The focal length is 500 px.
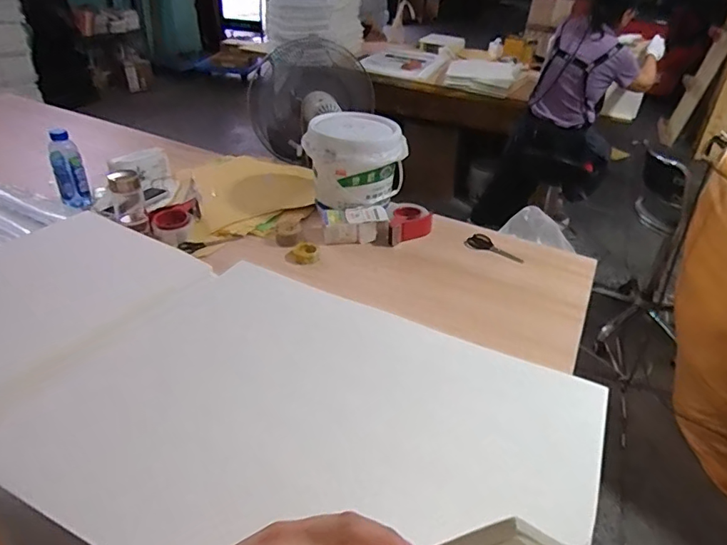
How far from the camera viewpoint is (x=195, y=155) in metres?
1.804

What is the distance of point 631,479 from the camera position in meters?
1.593

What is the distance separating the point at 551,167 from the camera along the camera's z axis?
2320 mm

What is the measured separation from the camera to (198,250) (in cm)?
128.9

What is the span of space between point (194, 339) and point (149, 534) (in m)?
0.215

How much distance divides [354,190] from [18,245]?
0.728m

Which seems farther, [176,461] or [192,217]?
[192,217]

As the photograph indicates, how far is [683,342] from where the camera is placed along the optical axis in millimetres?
1645

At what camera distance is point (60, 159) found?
133.7 cm

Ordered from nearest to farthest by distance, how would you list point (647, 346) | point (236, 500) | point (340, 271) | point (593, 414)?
1. point (593, 414)
2. point (236, 500)
3. point (340, 271)
4. point (647, 346)

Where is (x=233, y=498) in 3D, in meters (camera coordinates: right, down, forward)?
(-0.148, 0.260, 0.604)

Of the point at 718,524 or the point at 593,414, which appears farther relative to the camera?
the point at 718,524

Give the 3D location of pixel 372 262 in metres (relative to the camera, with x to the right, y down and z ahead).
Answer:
(0.025, -0.029, 1.253)

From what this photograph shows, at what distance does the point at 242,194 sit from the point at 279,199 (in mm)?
104

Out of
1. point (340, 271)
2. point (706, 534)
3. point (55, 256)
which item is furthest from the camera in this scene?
point (706, 534)

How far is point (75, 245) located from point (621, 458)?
1.732 meters

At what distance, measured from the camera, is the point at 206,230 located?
4.415 ft

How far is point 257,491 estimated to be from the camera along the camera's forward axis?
605 millimetres

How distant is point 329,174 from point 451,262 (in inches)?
15.57

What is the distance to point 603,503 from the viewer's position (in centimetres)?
149.3

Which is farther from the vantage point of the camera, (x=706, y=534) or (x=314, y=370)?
(x=706, y=534)

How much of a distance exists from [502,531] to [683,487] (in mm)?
1681

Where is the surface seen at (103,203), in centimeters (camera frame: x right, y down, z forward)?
(-69.5, -19.0, 140.0)
